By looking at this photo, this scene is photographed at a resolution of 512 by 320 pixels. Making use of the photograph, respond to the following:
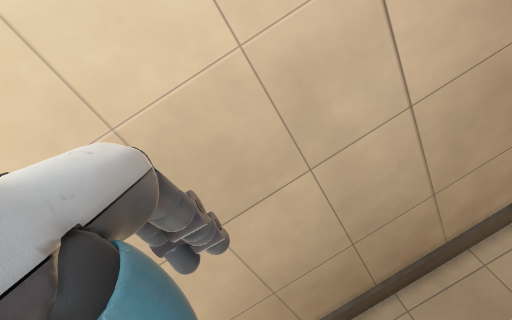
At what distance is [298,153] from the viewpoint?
86.8 cm

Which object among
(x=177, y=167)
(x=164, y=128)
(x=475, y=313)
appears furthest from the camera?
(x=475, y=313)

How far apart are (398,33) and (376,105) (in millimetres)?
161

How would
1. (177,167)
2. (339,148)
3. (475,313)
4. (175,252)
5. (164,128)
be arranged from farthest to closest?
(475,313), (339,148), (177,167), (164,128), (175,252)

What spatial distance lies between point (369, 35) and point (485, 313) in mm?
973

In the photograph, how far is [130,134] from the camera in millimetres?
714

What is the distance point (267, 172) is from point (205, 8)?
1.269 feet

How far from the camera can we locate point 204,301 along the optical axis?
3.496ft

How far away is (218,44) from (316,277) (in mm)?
799

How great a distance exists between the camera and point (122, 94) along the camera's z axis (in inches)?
26.26

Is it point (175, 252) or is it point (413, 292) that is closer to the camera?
point (175, 252)

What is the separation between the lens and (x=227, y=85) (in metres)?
0.719

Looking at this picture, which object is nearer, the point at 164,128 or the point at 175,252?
the point at 175,252

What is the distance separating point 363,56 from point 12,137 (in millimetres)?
674

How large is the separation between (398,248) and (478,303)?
302mm

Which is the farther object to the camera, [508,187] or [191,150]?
[508,187]

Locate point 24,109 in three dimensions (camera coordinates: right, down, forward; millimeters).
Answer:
(-386, -84, 630)

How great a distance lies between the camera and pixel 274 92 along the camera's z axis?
76.0 centimetres

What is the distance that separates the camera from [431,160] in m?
1.028

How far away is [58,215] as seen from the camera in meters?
0.090

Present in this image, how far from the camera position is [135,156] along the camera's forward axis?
0.472 feet

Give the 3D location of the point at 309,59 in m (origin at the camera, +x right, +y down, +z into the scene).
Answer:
(0.105, -0.197, 0.742)

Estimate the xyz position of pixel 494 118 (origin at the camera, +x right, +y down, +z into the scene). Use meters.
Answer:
(0.638, -0.111, 1.012)
